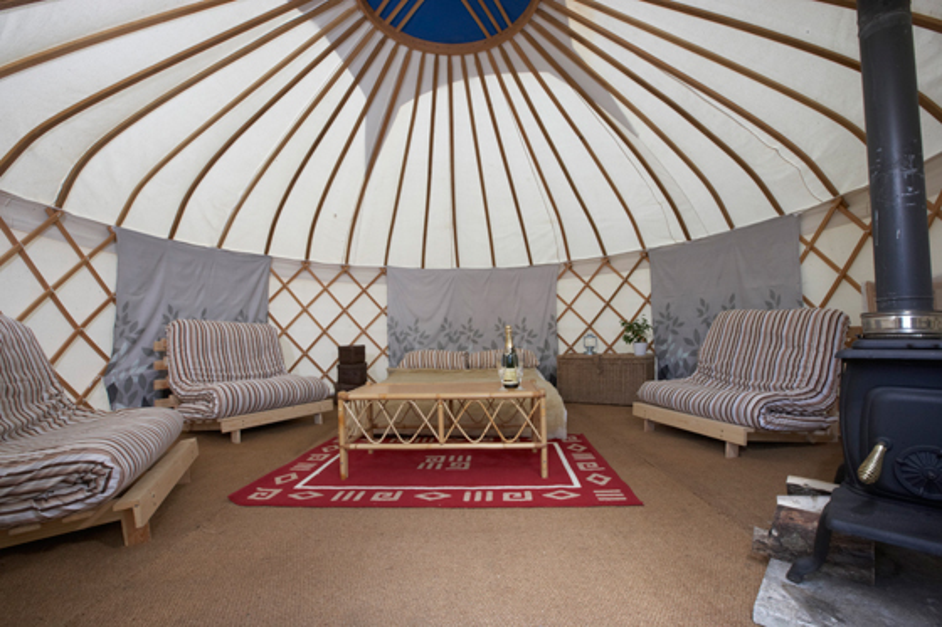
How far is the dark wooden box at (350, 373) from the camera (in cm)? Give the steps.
Edges: (337, 374), (366, 374)
True size ≈ 28.0 cm
Size in pixels = 366 − 337 = 29 px
Focal length ≈ 440 px
Depth = focal length × true size / size in pixels = 440 × 28.0 / 29 = 424.8 cm
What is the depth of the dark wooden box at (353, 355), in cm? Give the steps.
Edges: (338, 354), (365, 354)
True size ≈ 26.1 cm
Size in pixels = 365 − 338 = 27 px
Depth = focal length × true size / size in pixels = 440 × 26.1 / 27 = 425.3 cm
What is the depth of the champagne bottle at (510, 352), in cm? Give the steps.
Edges: (509, 325), (509, 388)
True size ≈ 33.7 cm
Size in pixels = 388 − 325 = 63 px
Depth = focal length × true size / size in pixels = 440 × 33.7 / 63 = 235.4 cm
